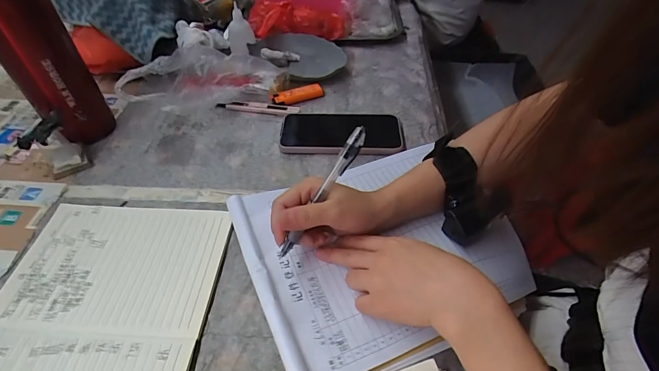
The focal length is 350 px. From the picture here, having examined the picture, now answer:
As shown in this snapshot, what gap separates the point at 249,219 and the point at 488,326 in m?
0.242

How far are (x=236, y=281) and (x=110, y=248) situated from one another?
0.462 ft

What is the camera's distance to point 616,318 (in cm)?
29.7

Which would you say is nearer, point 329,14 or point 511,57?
point 329,14

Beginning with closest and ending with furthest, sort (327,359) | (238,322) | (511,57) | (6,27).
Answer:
(327,359) < (238,322) < (6,27) < (511,57)

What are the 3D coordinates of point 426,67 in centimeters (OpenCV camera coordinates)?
(17.1, -21.0, 62.9)

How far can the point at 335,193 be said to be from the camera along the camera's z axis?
1.055 feet

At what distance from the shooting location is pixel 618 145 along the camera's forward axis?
1.118ft

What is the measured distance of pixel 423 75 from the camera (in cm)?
60.2

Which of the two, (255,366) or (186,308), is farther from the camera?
(186,308)

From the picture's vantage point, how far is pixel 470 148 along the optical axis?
361 mm

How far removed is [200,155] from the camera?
0.466 metres

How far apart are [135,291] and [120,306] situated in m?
0.017

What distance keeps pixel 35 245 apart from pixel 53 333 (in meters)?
0.113

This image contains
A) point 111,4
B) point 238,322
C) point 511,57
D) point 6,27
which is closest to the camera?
point 238,322

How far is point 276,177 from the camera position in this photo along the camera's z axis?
1.428 feet

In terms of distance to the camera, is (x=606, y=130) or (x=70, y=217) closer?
(x=606, y=130)

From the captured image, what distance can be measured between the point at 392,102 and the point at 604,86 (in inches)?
10.47

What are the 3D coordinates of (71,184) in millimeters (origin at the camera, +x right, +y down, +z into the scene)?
(-318, -2, 433)

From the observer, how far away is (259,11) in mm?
643

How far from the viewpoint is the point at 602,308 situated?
31.2 centimetres

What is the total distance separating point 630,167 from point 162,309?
0.460m

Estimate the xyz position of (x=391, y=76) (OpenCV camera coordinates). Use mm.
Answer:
(104, -183, 594)
